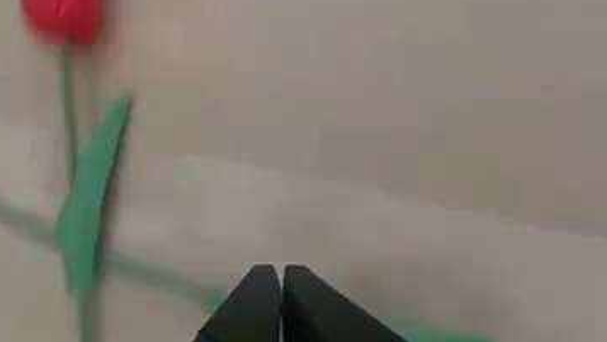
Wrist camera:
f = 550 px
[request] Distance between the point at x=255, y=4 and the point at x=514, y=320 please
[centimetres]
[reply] Around 17.0 centimetres, point to point.
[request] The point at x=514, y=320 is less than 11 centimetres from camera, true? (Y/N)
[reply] N
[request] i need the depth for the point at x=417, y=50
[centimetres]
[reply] The point at x=417, y=50 sits about 24.2 centimetres away.
